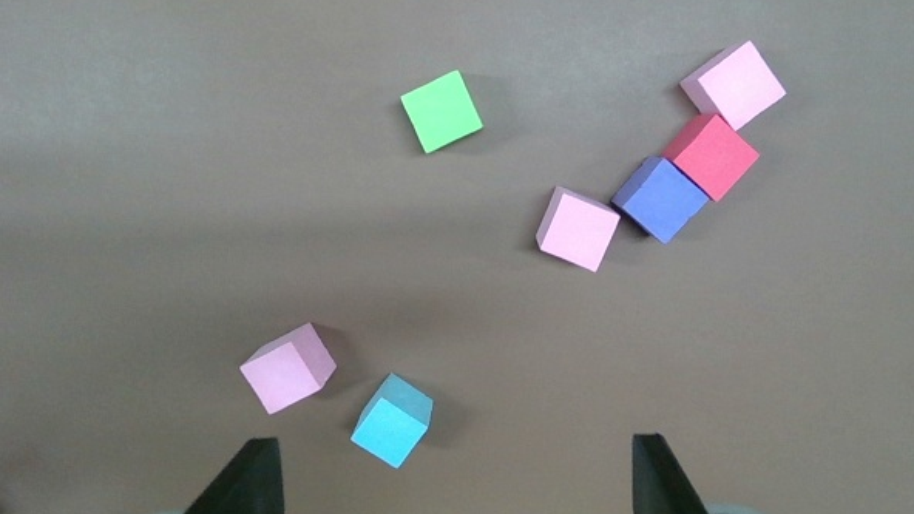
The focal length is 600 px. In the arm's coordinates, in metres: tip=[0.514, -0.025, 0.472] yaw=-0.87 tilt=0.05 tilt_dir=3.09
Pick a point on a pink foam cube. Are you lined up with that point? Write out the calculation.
Pink foam cube: at (578, 226)
Where the gripper would land: (499, 214)
Error right in the image ≈ 0.076 m
Error up in the image ≈ -0.004 m
Image right, in the arm's axes = (cos(yaw), sin(yaw)) = (cos(-0.87), sin(-0.87)) = (0.645, -0.764)
Image up, in the arm's axes = (-sin(yaw), cos(yaw)) = (0.764, 0.645)
Move = error right · image right + error up · image up = 0.076 · (0.645, -0.764) + (-0.004) · (0.764, 0.645) = (0.046, -0.061) m
Target = tip + move = (0.514, -0.025) + (0.046, -0.061) = (0.560, -0.086) m
Length of the move = √(0.046² + (-0.061)²) = 0.076 m
Lined up (within 0.02 m)? 0.076 ≥ 0.02, so no
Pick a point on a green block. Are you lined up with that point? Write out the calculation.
Green block: at (440, 108)
Where the gripper would land: (499, 214)
Error right in the image ≈ -0.054 m
Error up in the image ≈ 0.108 m
Image right, in the arm's axes = (cos(yaw), sin(yaw)) = (cos(-0.87), sin(-0.87)) = (0.645, -0.764)
Image up, in the arm's axes = (-sin(yaw), cos(yaw)) = (0.764, 0.645)
Move = error right · image right + error up · image up = -0.054 · (0.645, -0.764) + 0.108 · (0.764, 0.645) = (0.048, 0.111) m
Target = tip + move = (0.514, -0.025) + (0.048, 0.111) = (0.562, 0.086) m
Length of the move = √(0.048² + 0.111²) = 0.121 m
Lined up (within 0.02 m)? 0.121 ≥ 0.02, so no
